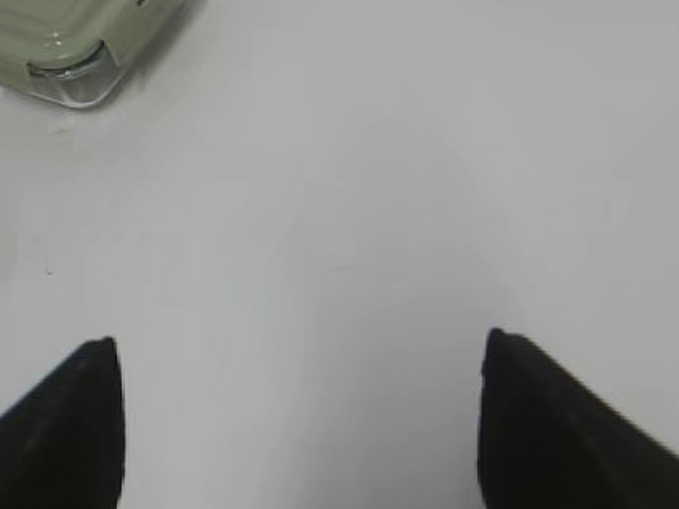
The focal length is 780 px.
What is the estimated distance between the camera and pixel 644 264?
0.37 metres

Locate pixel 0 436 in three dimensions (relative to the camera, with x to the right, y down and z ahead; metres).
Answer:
(-0.038, 0.020, 0.088)

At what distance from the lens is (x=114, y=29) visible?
16.68 inches

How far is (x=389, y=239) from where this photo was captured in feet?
1.28

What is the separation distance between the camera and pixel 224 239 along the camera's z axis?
399 millimetres

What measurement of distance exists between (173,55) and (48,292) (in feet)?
0.57

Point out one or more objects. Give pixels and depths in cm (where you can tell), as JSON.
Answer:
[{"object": "sage-green-lidded glass lunch box", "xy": [68, 0]}, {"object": "white table", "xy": [401, 194], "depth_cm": 40.5}]

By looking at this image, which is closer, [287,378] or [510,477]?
[510,477]

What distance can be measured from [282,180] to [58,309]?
0.13 meters

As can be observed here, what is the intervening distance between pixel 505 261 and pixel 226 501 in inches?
6.61

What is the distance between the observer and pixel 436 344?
0.36m

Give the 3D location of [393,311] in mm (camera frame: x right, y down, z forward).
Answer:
(25, 26, 369)

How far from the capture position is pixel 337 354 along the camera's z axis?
359mm

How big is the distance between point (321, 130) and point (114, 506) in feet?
1.10

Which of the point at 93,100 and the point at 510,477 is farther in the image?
the point at 93,100

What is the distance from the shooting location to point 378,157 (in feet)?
1.38

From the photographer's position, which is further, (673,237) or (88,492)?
(673,237)

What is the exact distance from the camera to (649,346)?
35.0cm
